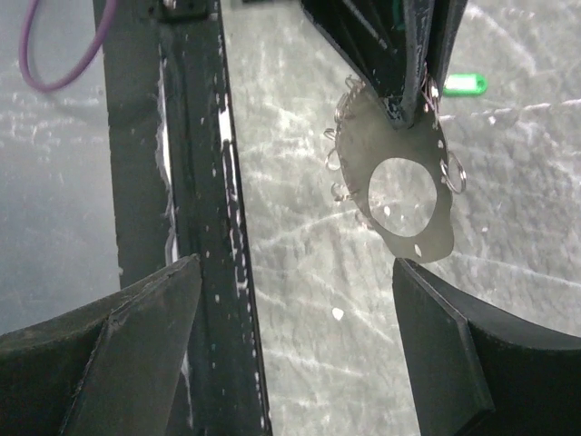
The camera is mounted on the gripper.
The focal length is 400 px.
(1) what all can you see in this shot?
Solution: A flat grey piece with a round hole and wire loops, black gripper parts, a small green item, a purple cord and a dark strip on a marbled surface.
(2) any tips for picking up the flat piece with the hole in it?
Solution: Grip the flat body, avoid bending the loops.
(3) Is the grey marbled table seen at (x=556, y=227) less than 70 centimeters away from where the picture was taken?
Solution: Yes
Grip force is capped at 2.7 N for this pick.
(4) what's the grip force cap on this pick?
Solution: The grip force is capped at 2.7 N.
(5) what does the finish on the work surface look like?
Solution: It's grey with a mottled, marble-like pattern of lighter veins and patches.
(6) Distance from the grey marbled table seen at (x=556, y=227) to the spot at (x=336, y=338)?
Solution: 23.5 centimeters
